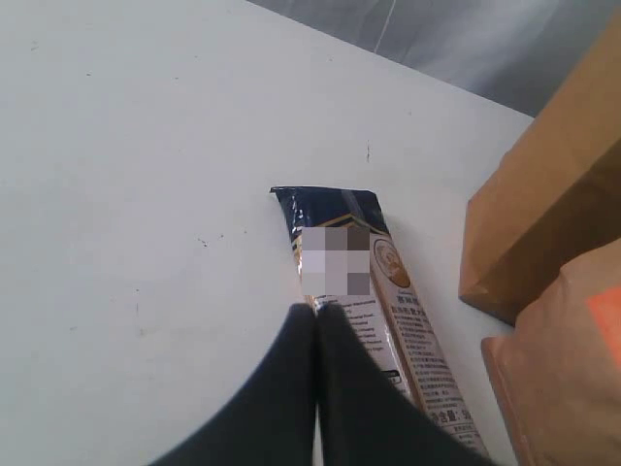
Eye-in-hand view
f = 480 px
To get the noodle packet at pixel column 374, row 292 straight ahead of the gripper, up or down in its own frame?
Move the gripper down.
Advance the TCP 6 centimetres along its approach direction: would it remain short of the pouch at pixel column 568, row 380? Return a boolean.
true
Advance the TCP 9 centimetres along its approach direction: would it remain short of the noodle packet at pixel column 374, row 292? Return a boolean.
true
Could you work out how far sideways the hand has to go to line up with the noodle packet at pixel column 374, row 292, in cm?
It comes to 4.3 centimetres to the right.
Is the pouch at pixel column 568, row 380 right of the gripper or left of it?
I'd say right.
